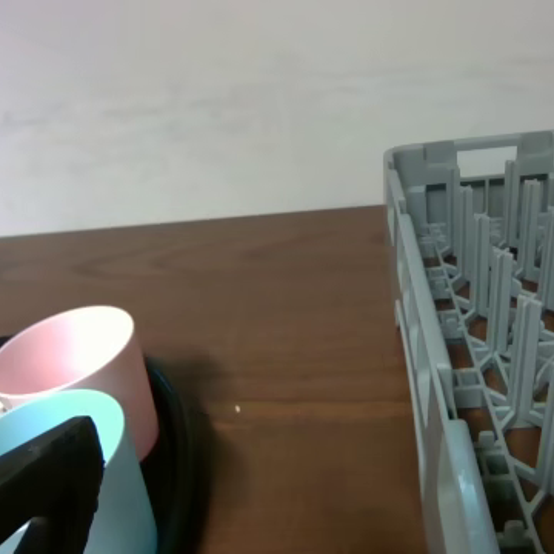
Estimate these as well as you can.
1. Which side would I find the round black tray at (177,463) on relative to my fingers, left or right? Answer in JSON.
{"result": "left"}
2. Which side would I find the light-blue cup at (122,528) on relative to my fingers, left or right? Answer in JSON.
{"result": "left"}
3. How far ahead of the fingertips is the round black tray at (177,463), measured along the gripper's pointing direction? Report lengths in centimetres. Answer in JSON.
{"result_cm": 13.8}
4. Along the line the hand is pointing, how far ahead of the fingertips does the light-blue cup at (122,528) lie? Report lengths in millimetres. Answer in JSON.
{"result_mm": 76}
